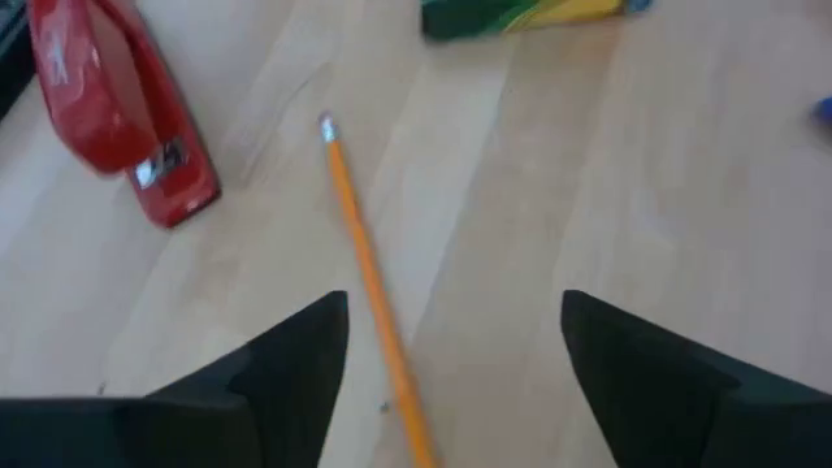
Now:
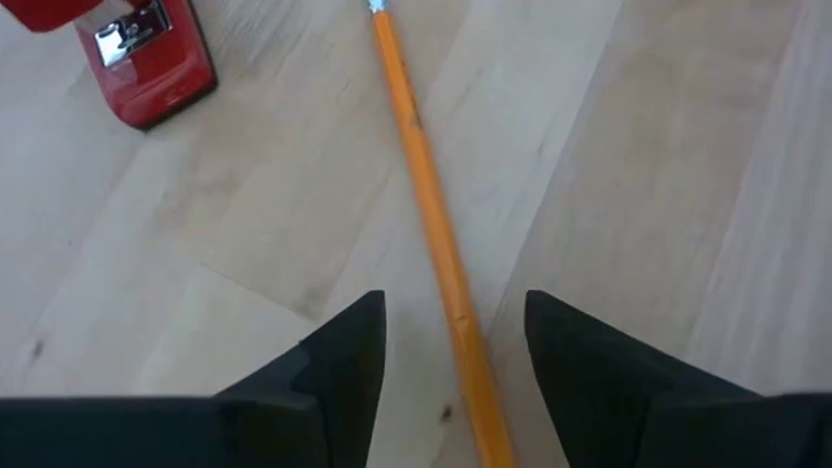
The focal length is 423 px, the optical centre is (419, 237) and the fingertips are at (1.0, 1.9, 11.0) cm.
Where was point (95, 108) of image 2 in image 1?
[132, 214]
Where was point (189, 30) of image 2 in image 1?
[199, 160]
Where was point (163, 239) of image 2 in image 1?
[187, 303]
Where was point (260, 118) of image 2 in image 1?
[253, 217]
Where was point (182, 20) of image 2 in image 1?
[195, 153]
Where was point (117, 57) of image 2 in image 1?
[150, 181]
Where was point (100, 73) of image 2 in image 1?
[139, 192]
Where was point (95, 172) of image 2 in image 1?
[136, 259]
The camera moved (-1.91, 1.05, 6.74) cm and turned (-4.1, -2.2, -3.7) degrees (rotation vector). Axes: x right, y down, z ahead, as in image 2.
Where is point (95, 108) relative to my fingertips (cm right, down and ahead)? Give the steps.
Match in image 1: (132, 214)
Lens distortion: small
With the camera's turn undone = (132, 214) rotated by (4.1, 2.2, 3.7) degrees = (156, 167)
Shift in x = 156 - 95 = 61 px
Pixels from centre = 156 - 419 = -263 px
Depth = (focal length · move right - pixels from centre · move ahead) / shift = (423 · (-1.91) - (-263) · 6.74) / 61 = (-807.93 - (-1772.62)) / 61 = 964.69 / 61 = 15.8 cm
Right of the camera ≈ -12.3 cm
Down from the camera ≈ -4.9 cm
From the fingertips = (right, down, depth) - fingertips = (-12.3, -4.9, 15.8) - (1.0, 1.9, 11.0) = (-13.3, -6.8, 4.8) cm
If I closed now, would that point be between the fingertips? no
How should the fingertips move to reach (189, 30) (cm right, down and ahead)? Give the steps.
Match in image 1: (199, 160)
Lens distortion: small
With the camera's turn undone = (199, 160) rotated by (4.1, 2.2, 3.7) degrees = (222, 116)
Shift in y = 116 - 30 = 86 px
Pixels from centre = 116 - 237 = -121 px
Depth = (focal length · move down - pixels from centre · move ahead) / shift = (423 · 1.05 - (-121) · 6.74) / 86 = (444.15 - (-815.54)) / 86 = 1259.69 / 86 = 14.6 cm
Right of the camera = (x - centre x) · depth / focal length = (189 - 419) · 14.6 / 423 = -7.9 cm
Down from the camera = (y - centre y) · depth / focal length = (30 - 237) · 14.6 / 423 = -7.1 cm
From the fingertips = (right, down, depth) - fingertips = (-7.9, -7.1, 14.6) - (1.0, 1.9, 11.0) = (-8.9, -9.0, 3.6) cm
If I closed now, would that point be between the fingertips? no
